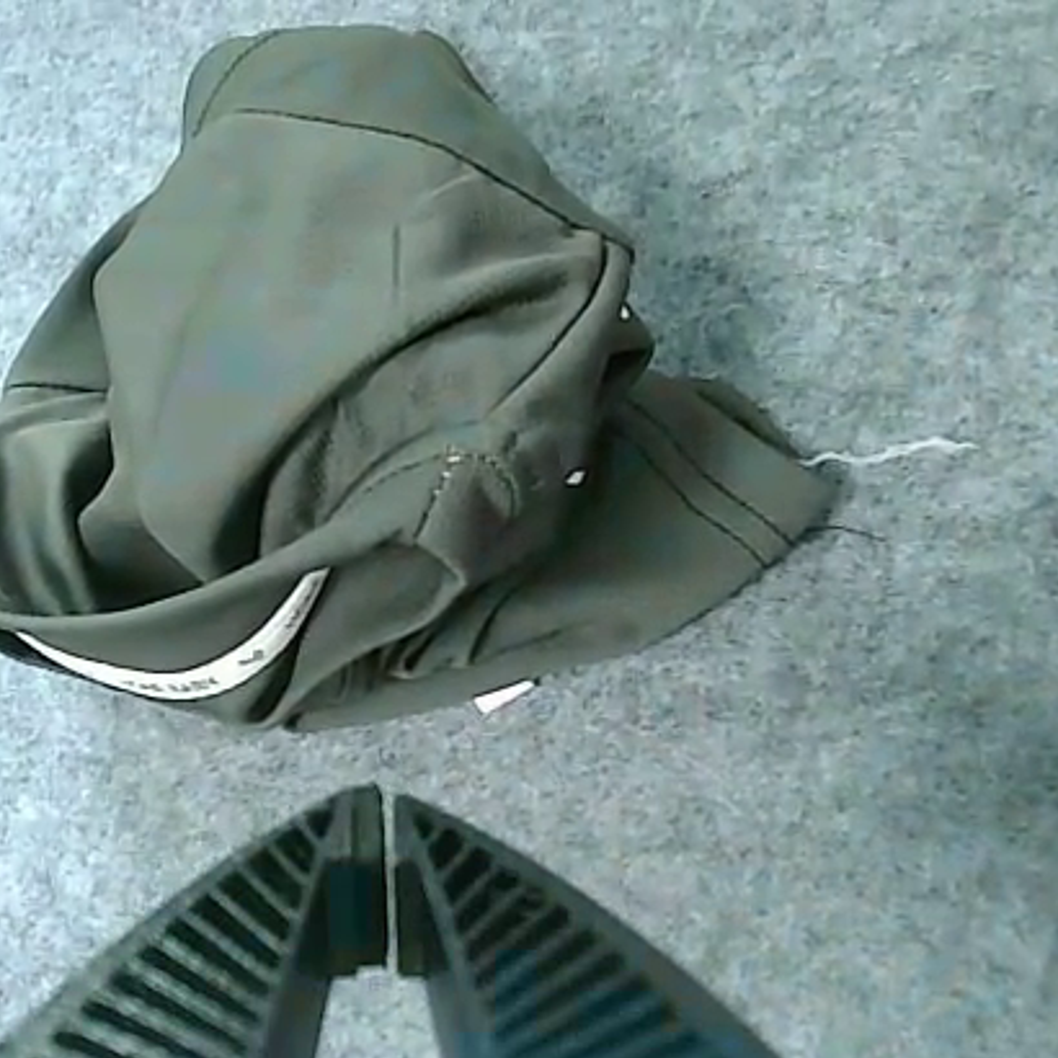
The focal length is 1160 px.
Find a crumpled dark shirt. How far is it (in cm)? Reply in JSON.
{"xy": [329, 336], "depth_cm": 19.5}
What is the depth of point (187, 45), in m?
0.33
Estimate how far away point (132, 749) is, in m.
0.29
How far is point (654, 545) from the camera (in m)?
0.23
